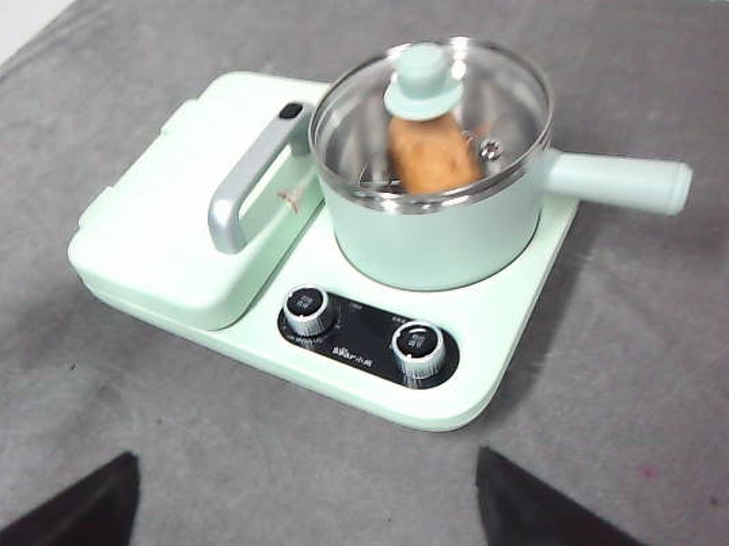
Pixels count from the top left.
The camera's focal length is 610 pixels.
The orange-brown potato near (429, 151) is on the left or the right of the end effector?
=> Right
Distance between end-effector fingertips and the steamer near (429, 232)?
=> 28.1 centimeters
what is distance of the orange-brown potato near (429, 151) to the camera
=> 39.3 centimeters
